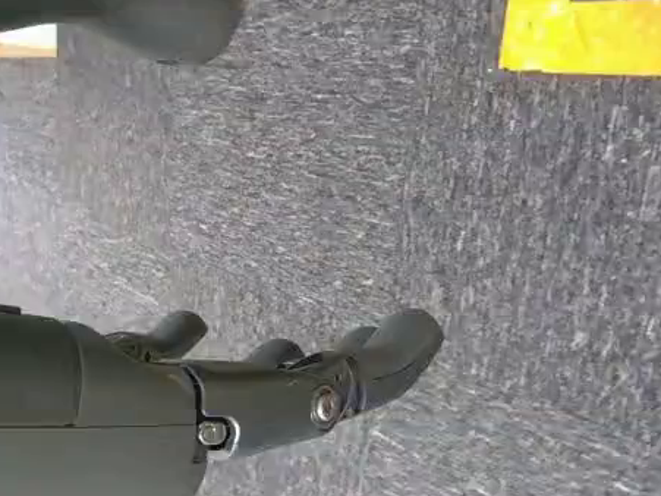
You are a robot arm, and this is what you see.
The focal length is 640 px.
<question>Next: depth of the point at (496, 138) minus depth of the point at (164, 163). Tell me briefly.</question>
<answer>Around -0.449 m, I think.</answer>
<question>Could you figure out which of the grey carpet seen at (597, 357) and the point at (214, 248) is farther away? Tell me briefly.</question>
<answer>Farther: the point at (214, 248)</answer>
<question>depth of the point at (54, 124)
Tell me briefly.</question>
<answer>About 1.420 m.</answer>
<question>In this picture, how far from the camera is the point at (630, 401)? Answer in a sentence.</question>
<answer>Its depth is about 0.584 m.</answer>
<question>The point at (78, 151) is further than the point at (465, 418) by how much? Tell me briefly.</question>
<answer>About 0.643 m further away.</answer>
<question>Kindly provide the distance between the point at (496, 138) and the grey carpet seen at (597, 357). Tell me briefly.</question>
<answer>Around 0.228 m.</answer>
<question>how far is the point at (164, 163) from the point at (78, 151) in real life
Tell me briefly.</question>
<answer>Looks like 0.370 m.</answer>
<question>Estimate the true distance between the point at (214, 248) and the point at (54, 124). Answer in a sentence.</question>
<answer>They're about 0.668 m apart.</answer>
